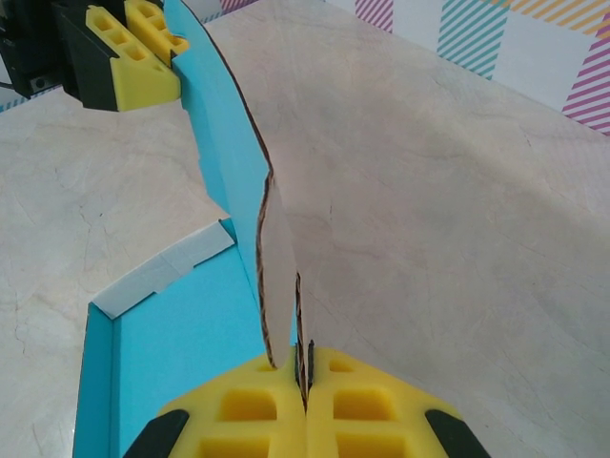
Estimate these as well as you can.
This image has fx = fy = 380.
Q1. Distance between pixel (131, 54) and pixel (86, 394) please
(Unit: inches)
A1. Approx. 8.7 in.

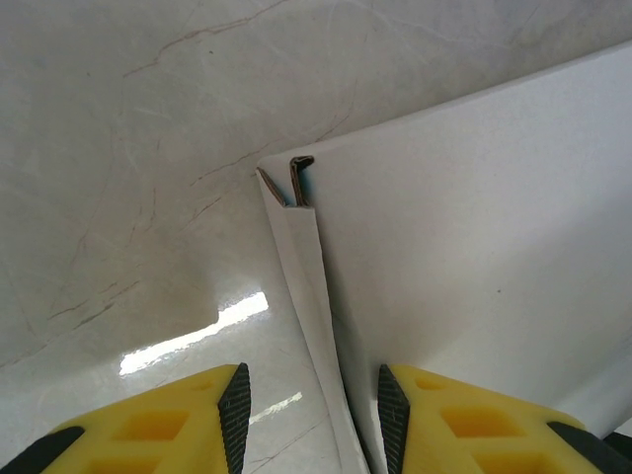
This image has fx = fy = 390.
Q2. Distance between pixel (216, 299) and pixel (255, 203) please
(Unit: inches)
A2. Approx. 1.1 in.

